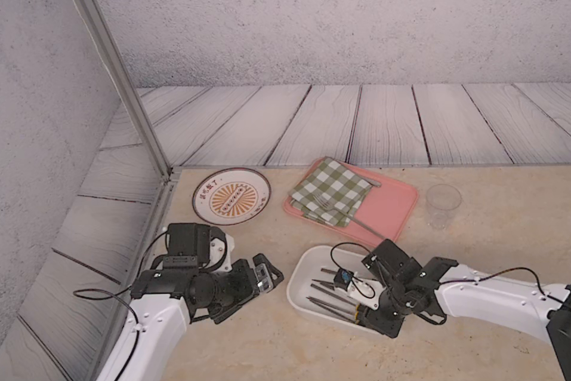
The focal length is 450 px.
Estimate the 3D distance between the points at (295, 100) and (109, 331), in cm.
66.8
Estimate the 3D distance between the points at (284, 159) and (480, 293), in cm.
79.0
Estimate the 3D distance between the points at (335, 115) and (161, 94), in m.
0.426
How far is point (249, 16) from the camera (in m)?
0.953
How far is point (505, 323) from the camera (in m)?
0.574
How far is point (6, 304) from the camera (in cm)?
70.4
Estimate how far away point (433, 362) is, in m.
0.889
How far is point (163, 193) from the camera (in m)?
1.238
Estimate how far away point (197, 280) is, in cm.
60.4
